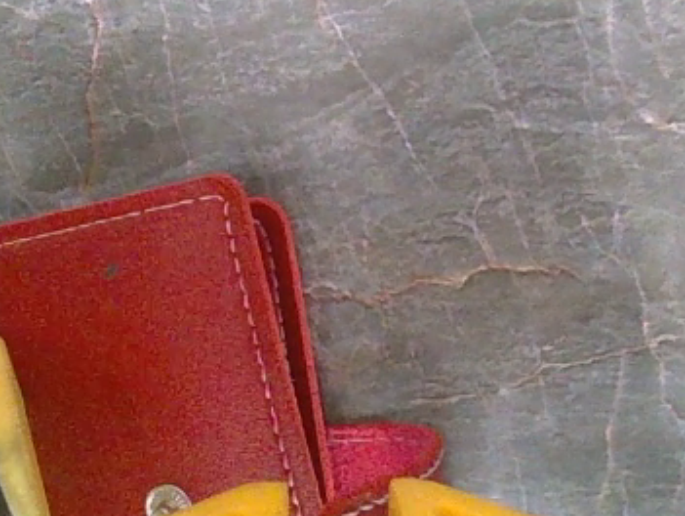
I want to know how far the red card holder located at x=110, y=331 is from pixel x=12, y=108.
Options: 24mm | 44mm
44mm
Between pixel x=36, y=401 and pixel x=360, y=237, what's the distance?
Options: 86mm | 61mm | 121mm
61mm
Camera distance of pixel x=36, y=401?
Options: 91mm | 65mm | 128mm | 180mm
128mm
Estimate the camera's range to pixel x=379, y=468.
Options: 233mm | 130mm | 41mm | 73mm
130mm
